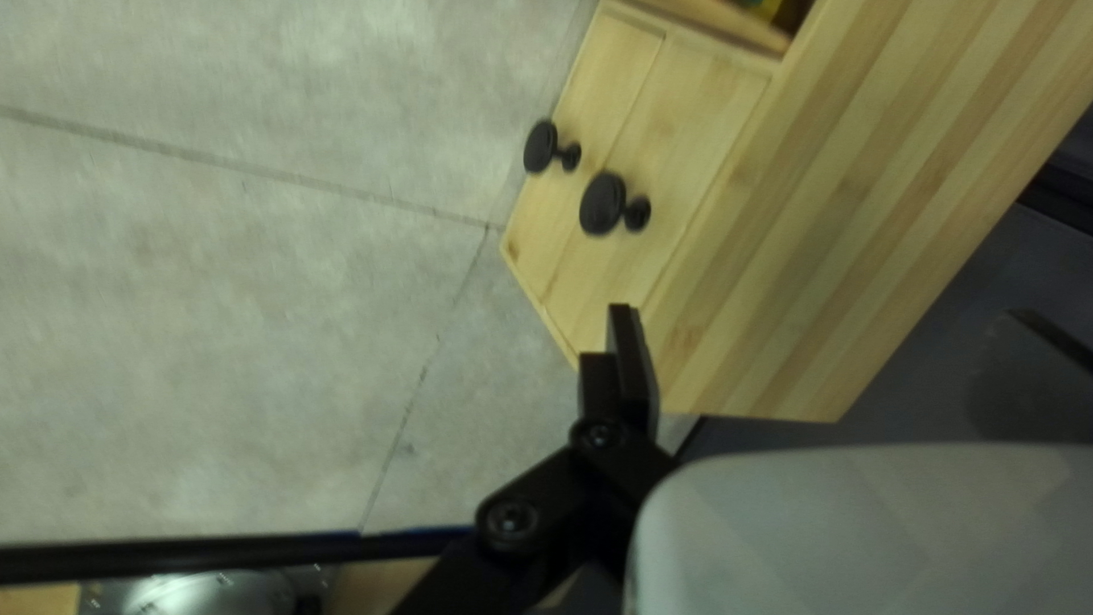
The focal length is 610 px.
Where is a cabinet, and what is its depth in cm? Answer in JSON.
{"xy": [865, 195], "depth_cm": 27.2}
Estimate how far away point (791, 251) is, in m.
0.273
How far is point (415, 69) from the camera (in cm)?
32.9
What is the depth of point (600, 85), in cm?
32.4
